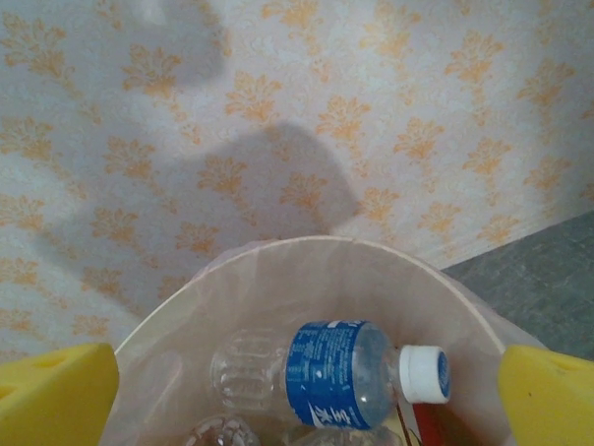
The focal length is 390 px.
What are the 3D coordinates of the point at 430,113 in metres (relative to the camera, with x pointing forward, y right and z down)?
(0.405, 0.143, -0.117)

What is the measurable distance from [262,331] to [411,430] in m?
0.118

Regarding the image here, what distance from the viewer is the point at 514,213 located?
508 millimetres

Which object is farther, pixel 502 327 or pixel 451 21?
pixel 451 21

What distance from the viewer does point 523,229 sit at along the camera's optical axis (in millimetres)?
528

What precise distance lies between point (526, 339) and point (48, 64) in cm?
40.9

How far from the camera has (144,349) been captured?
275mm

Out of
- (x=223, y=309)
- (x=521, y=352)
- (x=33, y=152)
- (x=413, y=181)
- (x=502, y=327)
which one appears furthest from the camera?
(x=413, y=181)

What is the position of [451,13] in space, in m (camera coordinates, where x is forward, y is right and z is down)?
(0.345, 0.143, -0.193)

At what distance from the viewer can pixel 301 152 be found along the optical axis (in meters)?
0.417

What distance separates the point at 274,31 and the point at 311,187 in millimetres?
172

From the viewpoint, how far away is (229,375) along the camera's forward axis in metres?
0.259

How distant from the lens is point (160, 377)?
283 millimetres

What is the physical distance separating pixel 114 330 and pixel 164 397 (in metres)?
0.320

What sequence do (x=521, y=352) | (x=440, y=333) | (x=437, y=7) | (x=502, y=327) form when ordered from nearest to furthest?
(x=521, y=352) → (x=502, y=327) → (x=440, y=333) → (x=437, y=7)

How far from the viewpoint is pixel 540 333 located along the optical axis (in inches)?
17.29

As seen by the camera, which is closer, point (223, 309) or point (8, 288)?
point (223, 309)

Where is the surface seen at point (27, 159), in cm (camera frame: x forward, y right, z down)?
(38.7, -27.0, -6.4)

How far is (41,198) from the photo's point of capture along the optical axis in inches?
16.37

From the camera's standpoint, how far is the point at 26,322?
52.8 centimetres

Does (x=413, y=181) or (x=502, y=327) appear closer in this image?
(x=502, y=327)

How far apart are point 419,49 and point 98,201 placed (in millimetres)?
370
